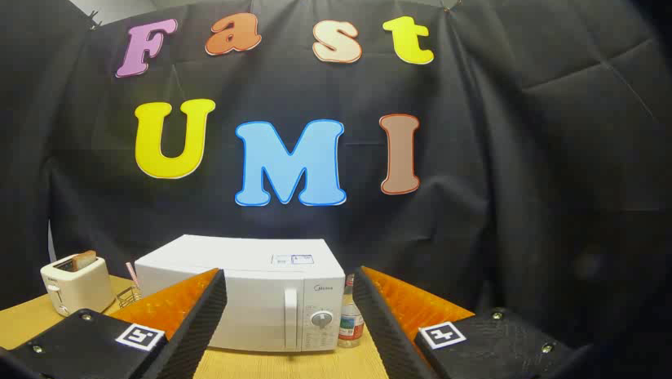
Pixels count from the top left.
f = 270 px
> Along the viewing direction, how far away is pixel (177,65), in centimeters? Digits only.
78.5
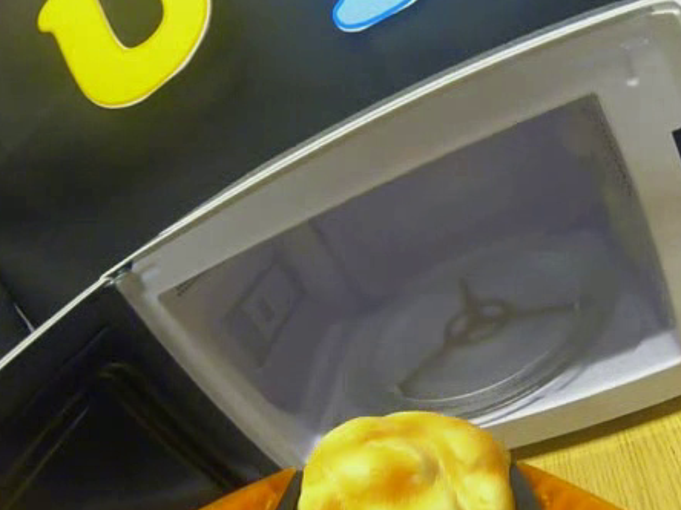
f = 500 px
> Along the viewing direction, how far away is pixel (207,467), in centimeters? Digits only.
26.3
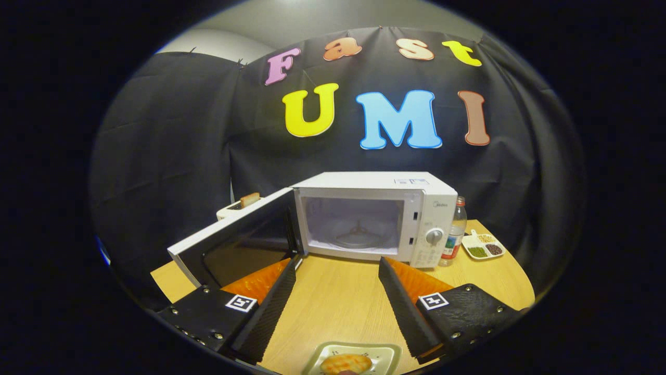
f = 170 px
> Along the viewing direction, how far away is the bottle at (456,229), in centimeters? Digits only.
32.8
